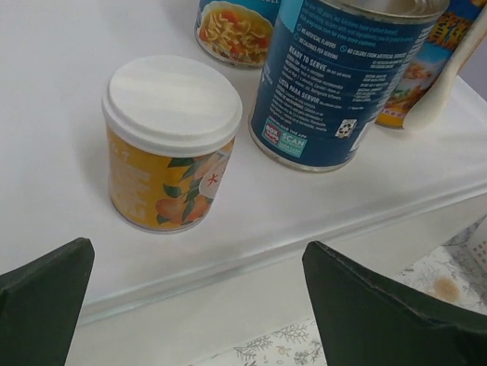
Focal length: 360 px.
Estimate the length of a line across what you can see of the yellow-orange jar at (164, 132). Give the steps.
Real size ≈ 9.2 cm
Endpoints: (137, 226), (186, 59)
Size in the image = √((186 - 137)² + (226 - 59)²) = 174 px
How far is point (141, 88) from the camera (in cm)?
16.4
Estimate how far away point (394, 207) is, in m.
0.233
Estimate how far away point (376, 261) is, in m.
0.321
